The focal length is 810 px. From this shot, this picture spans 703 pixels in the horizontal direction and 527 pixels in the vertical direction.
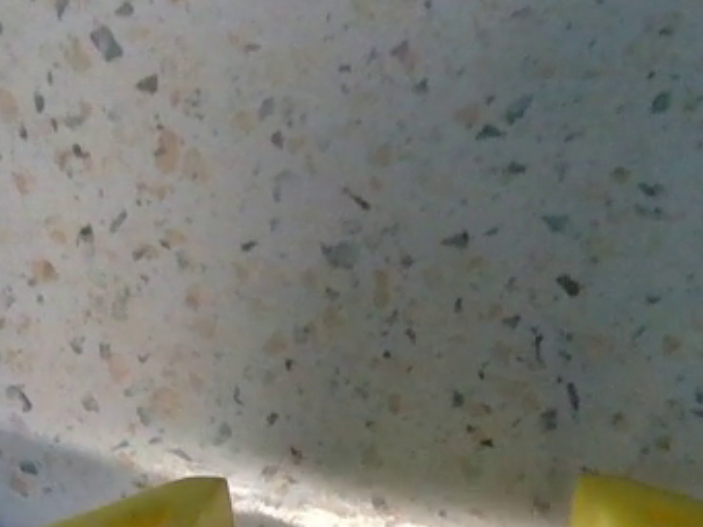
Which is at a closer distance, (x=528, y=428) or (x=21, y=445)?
(x=528, y=428)

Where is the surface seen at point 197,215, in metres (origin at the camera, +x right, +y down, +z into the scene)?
(-0.020, -0.006, 0.104)

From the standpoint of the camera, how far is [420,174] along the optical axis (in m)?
0.095

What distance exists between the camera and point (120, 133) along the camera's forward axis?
10.5 cm

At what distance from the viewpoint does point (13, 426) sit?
0.392 feet

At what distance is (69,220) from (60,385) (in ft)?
0.078

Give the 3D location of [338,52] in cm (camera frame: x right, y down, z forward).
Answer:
(-0.2, -2.5, 9.5)

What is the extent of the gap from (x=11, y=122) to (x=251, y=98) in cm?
3.5

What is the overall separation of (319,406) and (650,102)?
5.5cm

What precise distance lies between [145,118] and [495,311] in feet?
0.164

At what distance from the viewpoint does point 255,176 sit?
0.101 metres

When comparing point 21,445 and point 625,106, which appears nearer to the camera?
point 625,106

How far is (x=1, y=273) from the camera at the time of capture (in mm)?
115

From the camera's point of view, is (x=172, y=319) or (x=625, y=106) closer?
(x=625, y=106)

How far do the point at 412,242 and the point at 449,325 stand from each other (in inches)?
0.43

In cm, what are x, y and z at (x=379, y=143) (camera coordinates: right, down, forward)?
(0.3, -1.4, 9.6)

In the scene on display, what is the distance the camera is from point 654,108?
0.086m

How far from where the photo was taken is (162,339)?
0.110 meters

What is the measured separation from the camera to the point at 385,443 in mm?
104

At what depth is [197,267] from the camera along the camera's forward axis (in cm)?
10.6
